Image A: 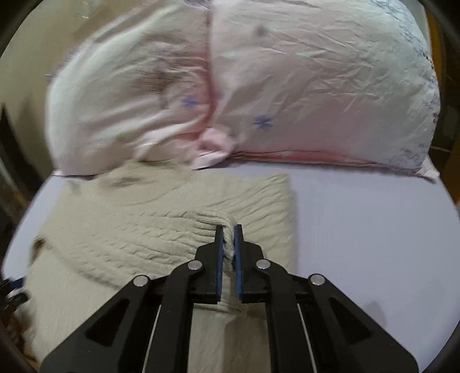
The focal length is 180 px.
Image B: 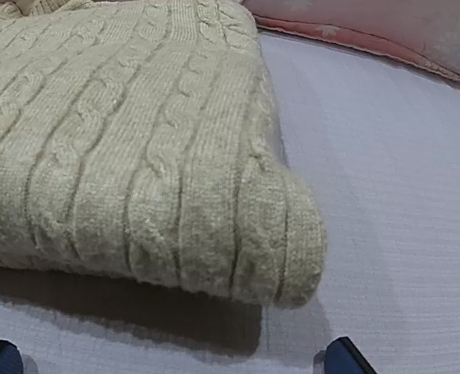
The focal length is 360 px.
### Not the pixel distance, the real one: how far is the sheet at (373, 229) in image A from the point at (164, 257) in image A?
~231 mm

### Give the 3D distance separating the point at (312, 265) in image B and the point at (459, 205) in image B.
Somewhere around 155 mm.

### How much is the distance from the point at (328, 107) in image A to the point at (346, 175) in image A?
Roughly 97 mm in a straight line.

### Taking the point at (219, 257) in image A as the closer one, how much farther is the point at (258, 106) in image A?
Around 106 mm deeper.

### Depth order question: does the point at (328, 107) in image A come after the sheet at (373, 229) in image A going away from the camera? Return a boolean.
true

